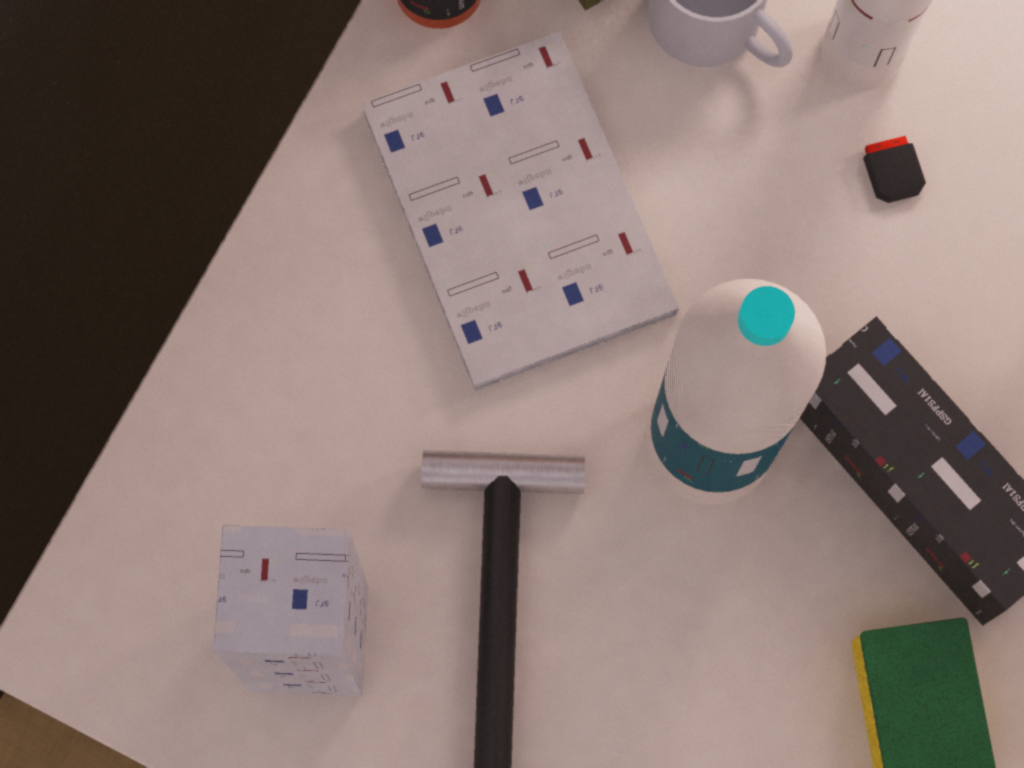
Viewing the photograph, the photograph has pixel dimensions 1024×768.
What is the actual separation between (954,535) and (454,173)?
0.43 metres

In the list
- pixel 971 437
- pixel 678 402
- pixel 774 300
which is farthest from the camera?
pixel 971 437

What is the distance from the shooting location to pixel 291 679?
1.34 meters

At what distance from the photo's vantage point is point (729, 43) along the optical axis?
150.2 cm

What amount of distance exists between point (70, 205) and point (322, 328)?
0.26 m

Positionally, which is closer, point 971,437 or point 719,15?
point 971,437

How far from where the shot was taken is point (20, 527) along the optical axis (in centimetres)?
187.3

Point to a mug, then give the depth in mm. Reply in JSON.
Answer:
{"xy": [716, 33], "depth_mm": 1480}

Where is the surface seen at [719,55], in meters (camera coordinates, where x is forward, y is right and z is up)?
(1.519, 0.148, 0.235)

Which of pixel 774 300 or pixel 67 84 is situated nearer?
pixel 774 300

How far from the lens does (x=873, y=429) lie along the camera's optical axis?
4.587 ft

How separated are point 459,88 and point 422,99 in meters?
0.03

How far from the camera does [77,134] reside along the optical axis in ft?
5.10

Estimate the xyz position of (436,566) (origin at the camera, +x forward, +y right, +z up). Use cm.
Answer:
(144.1, -5.1, -12.4)

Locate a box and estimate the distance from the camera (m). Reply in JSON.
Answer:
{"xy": [924, 467], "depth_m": 1.392}

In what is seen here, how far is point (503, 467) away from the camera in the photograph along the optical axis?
1432 mm

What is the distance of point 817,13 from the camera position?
154.8 cm

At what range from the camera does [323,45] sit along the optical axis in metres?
2.07

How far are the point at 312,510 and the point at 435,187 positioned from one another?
0.797 feet
